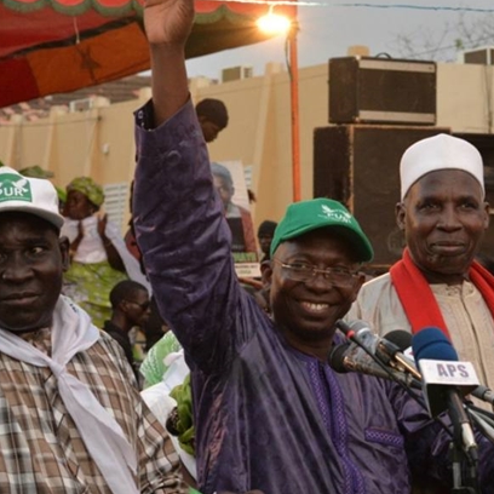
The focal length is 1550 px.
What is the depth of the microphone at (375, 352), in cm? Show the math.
Opposite edges: (330, 358), (420, 374)
Physical size across the view ≈ 19.1 cm
Size in the image = sqrt((420 - 330)^2 + (374 - 358)^2) = 91 px
Depth = focal length * physical size / size in the image = 1550 * 19.1 / 91 = 325.3 cm
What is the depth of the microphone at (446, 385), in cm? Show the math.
Opposite edges: (435, 327), (471, 459)
Physical size across the view ≈ 26.2 cm
Size in the image = sqrt((471 - 435)^2 + (459 - 327)^2) = 137 px
Depth = focal length * physical size / size in the image = 1550 * 26.2 / 137 = 296.4 cm
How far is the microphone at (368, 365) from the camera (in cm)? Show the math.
Opposite edges: (332, 351), (420, 389)
Physical size across the view ≈ 20.6 cm
Size in the image = sqrt((420 - 332)^2 + (389 - 351)^2) = 96 px
Depth = focal length * physical size / size in the image = 1550 * 20.6 / 96 = 332.6 cm
